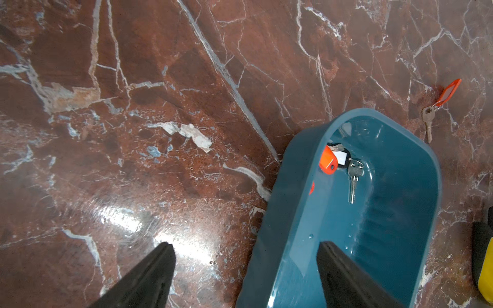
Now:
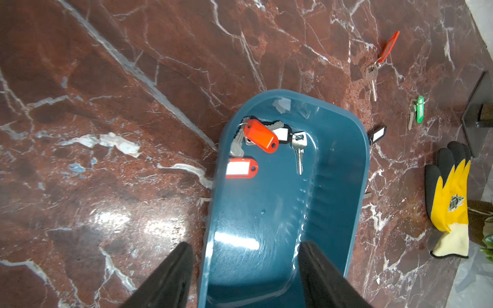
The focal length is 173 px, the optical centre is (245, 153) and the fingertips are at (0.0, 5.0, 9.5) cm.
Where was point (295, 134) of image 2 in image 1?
[353, 160]
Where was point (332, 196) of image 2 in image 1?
[385, 233]
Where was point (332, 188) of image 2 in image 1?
[387, 224]
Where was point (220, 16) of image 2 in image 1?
[303, 38]
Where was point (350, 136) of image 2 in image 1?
[419, 168]
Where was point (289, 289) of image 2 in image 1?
out of view
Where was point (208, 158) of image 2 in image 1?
[269, 168]
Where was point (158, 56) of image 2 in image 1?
[245, 63]
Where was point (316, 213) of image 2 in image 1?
[366, 250]
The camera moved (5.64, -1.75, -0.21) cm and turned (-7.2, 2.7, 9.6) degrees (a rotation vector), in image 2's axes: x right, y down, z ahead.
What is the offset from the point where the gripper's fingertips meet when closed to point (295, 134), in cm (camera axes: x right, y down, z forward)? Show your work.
Same point in image 1: (353, 160)
Lens distortion: small
With the camera's turn undone = (353, 160) rotated by (7.2, -2.7, -9.6) degrees = (341, 121)
Parallax in x = 341 - 295 = 46 px
Pixels from centre = 341 - 245 = 96 px
Depth = (focal length * move right - pixels from centre * move ahead) / parallax = (173 * 5.64 - 96 * (-0.21)) / 46 = (975.72 - (-20.16)) / 46 = 995.88 / 46 = 21.6 cm
Right of the camera ~ 6.3 cm
Down from the camera ~ -2.2 cm
From the fingertips = (right, down, depth) - fingertips = (6.3, -2.2, 21.6) - (0.0, 5.0, 9.5) = (6.3, -7.2, 12.1) cm
If I closed now, would that point be between the fingertips? no
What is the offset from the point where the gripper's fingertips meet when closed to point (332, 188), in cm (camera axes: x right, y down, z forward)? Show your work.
Same point in image 1: (387, 224)
Lens distortion: small
With the camera's turn undone = (387, 224) rotated by (7.2, -2.7, -9.6) degrees = (377, 176)
Parallax in x = 377 - 332 = 45 px
Pixels from centre = 377 - 245 = 132 px
Depth = (focal length * move right - pixels from centre * move ahead) / parallax = (173 * 5.64 - 132 * (-0.21)) / 45 = (975.72 - (-27.72)) / 45 = 1003.44 / 45 = 22.3 cm
Right of the camera ~ 11.3 cm
Down from the camera ~ 4.3 cm
From the fingertips = (right, down, depth) - fingertips = (11.3, 4.3, 22.3) - (0.0, 5.0, 9.5) = (11.3, -0.7, 12.8) cm
If I closed now, would that point be between the fingertips? no
